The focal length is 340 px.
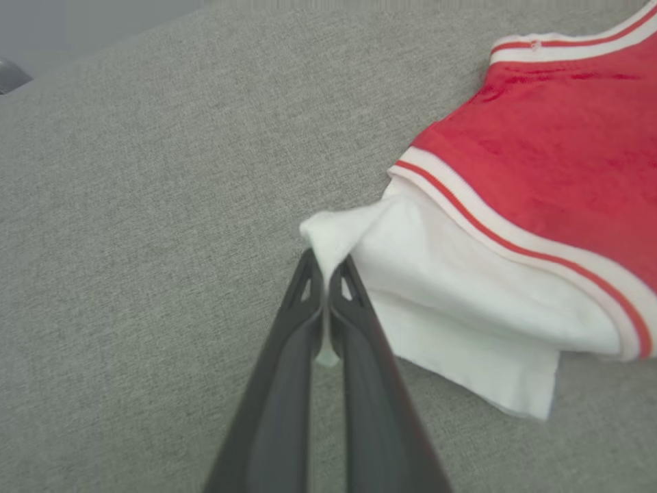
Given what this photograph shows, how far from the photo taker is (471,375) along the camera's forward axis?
135mm

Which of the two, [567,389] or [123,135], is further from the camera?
[123,135]

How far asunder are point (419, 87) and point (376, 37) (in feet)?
0.144

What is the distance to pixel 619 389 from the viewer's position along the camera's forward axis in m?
0.133

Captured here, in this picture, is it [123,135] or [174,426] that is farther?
[123,135]

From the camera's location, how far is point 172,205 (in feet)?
0.543

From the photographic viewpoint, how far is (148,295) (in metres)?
0.154

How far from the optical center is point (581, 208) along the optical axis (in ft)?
0.470

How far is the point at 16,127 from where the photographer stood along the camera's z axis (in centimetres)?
19.8

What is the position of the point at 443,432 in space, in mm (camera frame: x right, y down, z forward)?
(45, 73, 133)

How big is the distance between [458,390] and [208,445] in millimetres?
105

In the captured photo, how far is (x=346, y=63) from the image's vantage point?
18.3cm

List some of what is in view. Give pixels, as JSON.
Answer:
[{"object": "plain pale grey backdrop", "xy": [81, 16]}]

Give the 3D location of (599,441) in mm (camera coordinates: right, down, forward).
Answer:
(104, 75, 130)

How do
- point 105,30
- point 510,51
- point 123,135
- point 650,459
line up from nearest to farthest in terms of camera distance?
1. point 650,459
2. point 510,51
3. point 123,135
4. point 105,30

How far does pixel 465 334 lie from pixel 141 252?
0.500 feet

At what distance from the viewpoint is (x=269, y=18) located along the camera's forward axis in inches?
7.96

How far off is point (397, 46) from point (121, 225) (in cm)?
17.8
